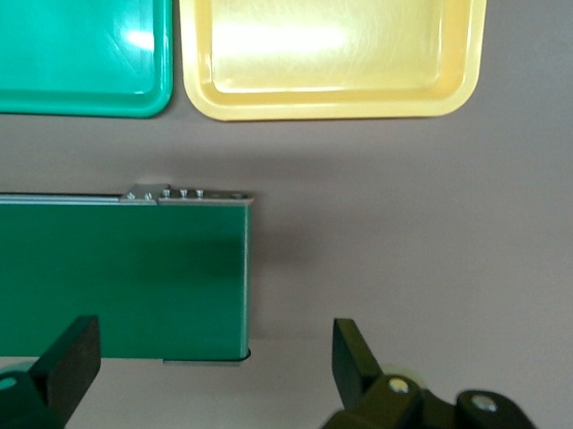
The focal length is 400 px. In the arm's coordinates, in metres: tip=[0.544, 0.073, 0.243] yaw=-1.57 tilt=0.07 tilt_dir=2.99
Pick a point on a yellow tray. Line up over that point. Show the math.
Yellow tray: pixel (307, 27)
Spot straight below the gripper: (233, 214)
Error right in the image: about 0.070 m
Error up in the image: about 0.165 m
Image right, in the arm's axes = (cos(yaw), sin(yaw)) = (cos(-1.57), sin(-1.57)) = (0.001, -1.000)
Image up, in the arm's axes = (-sin(yaw), cos(yaw)) = (1.000, 0.001)
Move = error right * image right + error up * image up = 0.070 * (0.001, -1.000) + 0.165 * (1.000, 0.001) = (0.165, -0.070) m
New position = tip + move = (0.544, 0.073) + (0.165, -0.070) = (0.709, 0.003) m
Length of the move = sqrt(0.165^2 + (-0.070)^2) = 0.179 m
Already lined up (within 0.02 m)? 0.179 >= 0.02, so no
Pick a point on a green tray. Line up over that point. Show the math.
Green tray: pixel (34, 23)
Spot straight below the gripper: (233, 214)
Error right in the image: about -0.186 m
Error up in the image: about 0.172 m
Image right, in the arm's axes = (cos(yaw), sin(yaw)) = (cos(-1.57), sin(-1.57)) = (0.001, -1.000)
Image up, in the arm's axes = (-sin(yaw), cos(yaw)) = (1.000, 0.001)
Move = error right * image right + error up * image up = -0.186 * (0.001, -1.000) + 0.172 * (1.000, 0.001) = (0.172, 0.186) m
New position = tip + move = (0.544, 0.073) + (0.172, 0.186) = (0.716, 0.259) m
Length of the move = sqrt(0.172^2 + 0.186^2) = 0.253 m
Already lined up (within 0.02 m)? 0.253 >= 0.02, so no
